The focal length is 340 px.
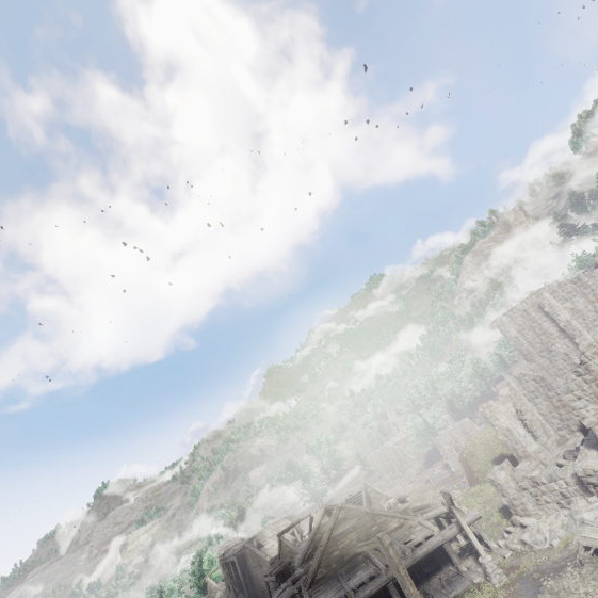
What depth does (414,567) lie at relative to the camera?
21.6 meters

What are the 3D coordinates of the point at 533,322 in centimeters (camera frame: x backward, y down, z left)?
(-3770, 263, -2565)

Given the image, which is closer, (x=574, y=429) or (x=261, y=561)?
(x=574, y=429)

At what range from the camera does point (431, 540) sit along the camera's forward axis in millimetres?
20683

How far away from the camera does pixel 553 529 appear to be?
19.0 m

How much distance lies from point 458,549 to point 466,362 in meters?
61.9

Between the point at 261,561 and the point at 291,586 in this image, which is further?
the point at 261,561

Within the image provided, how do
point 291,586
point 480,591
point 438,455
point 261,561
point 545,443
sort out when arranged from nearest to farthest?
1. point 480,591
2. point 291,586
3. point 545,443
4. point 261,561
5. point 438,455

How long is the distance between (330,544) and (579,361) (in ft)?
61.1

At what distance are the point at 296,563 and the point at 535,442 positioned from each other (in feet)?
76.6

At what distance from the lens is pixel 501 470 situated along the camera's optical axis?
22154 millimetres

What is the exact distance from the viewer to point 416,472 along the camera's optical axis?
71136mm

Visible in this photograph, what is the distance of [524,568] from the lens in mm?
17756

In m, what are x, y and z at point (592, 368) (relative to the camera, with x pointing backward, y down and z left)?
(-18.69, 3.78, -15.88)

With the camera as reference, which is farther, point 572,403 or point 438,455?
point 438,455

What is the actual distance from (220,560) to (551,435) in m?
49.6

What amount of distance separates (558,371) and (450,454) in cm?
2170

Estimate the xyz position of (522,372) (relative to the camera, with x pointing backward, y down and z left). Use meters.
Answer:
(-30.09, 6.48, -19.57)

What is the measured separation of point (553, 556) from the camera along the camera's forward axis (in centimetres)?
1750

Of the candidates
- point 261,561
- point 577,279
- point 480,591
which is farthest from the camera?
point 261,561

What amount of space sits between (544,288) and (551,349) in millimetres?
6519

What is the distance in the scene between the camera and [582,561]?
1554 cm
